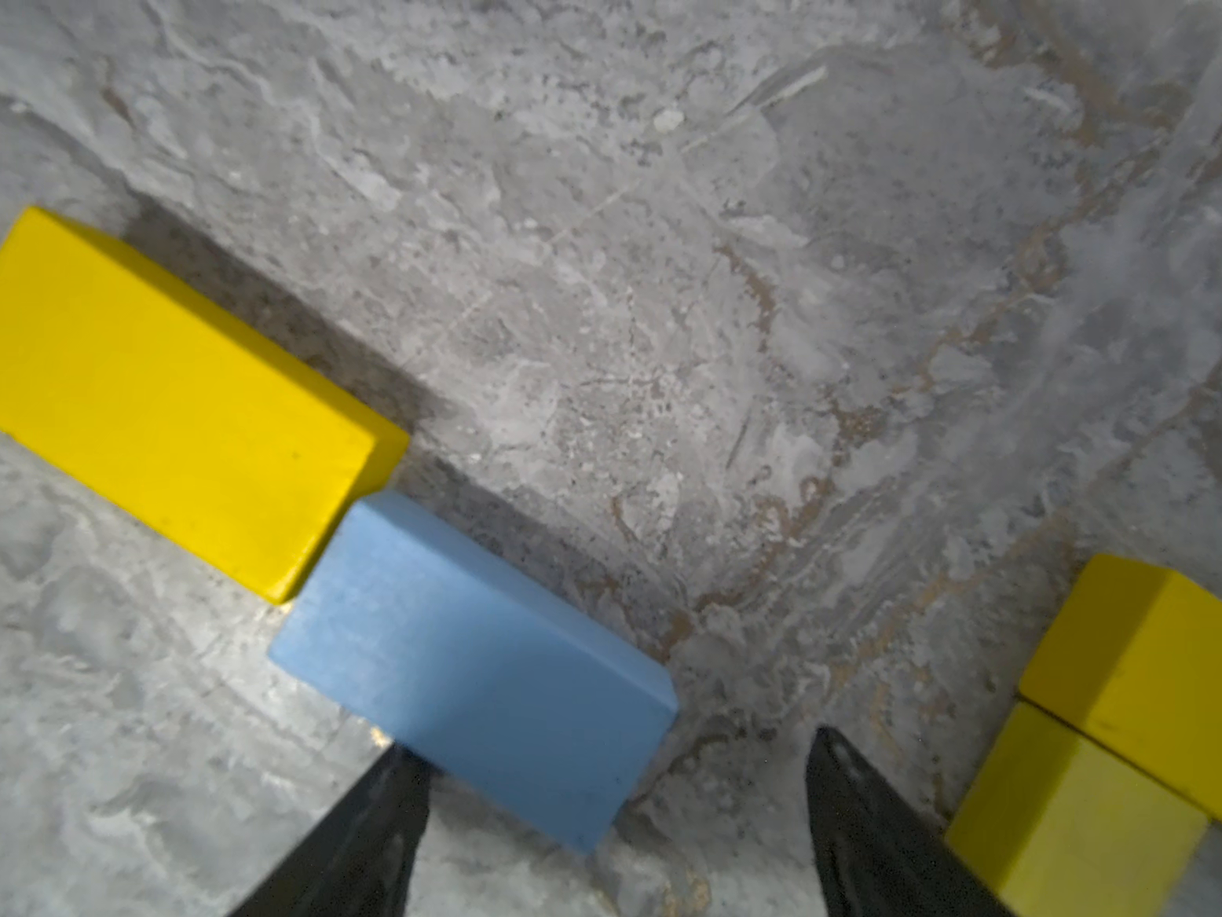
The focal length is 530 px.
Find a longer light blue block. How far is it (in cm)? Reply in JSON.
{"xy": [419, 633], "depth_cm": 8.3}
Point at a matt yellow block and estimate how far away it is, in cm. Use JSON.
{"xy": [89, 355], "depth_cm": 8.0}
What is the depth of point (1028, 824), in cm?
9.1
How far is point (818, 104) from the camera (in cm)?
9.9
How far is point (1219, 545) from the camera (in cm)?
10.6
